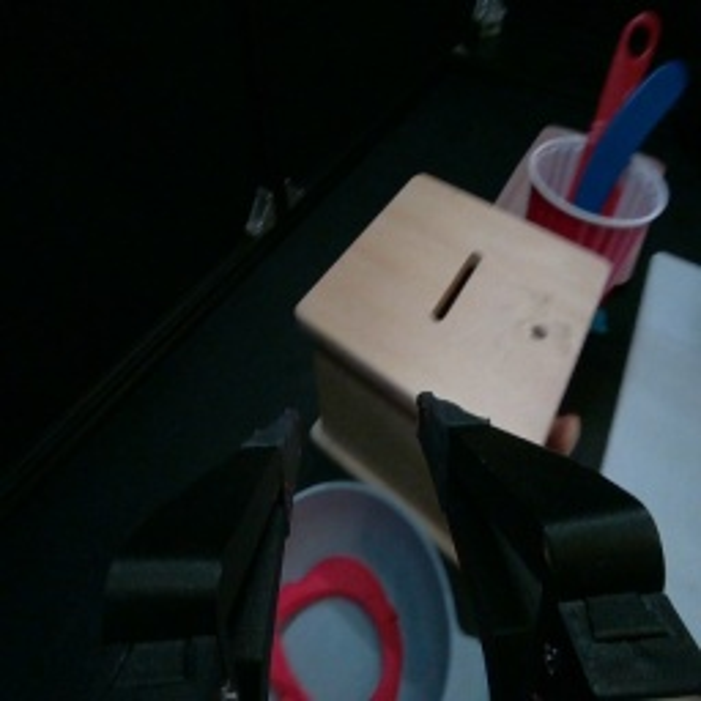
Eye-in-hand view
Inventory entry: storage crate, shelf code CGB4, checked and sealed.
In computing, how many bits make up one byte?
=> Eight bits
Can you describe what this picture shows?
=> A dark gripper reaches over a dim surface holding a light wooden box with a slotted lid, a bowl with a red ring in it, a plastic cup of colourful utensils and a pale flat board.
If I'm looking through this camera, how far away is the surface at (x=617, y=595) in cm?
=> 7.2
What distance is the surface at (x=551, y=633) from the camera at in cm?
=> 7.3
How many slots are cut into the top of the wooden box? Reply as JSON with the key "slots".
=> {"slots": 1}
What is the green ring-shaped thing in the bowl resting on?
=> The ring is red, not green; it's resting in the bowl.
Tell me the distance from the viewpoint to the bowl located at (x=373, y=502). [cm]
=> 34.5
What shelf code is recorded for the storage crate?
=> The shelf code recorded for the storage crate is CGB4.
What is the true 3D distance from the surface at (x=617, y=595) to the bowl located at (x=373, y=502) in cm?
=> 28.0
